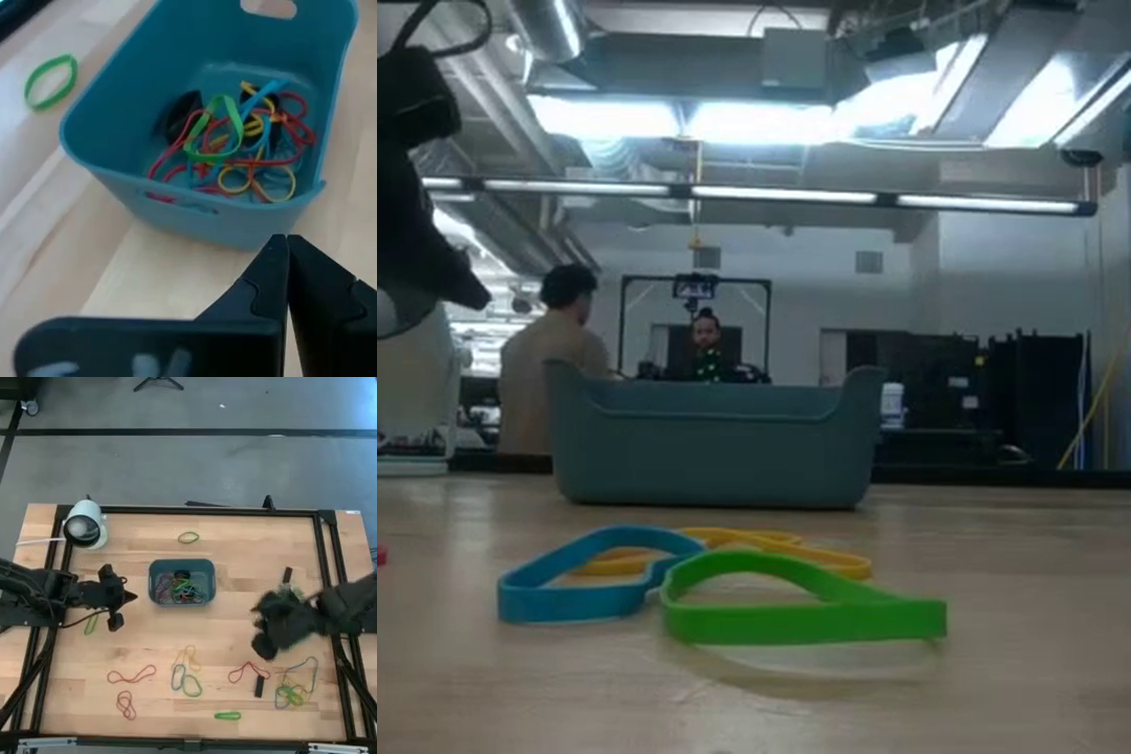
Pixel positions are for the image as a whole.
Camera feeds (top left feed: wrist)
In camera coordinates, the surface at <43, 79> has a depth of 14 inches.
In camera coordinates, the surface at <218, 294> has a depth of 8 inches.
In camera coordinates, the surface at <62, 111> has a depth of 13 inches.
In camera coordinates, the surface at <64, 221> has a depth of 10 inches.
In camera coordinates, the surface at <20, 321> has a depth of 9 inches.
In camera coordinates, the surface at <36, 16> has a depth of 17 inches.
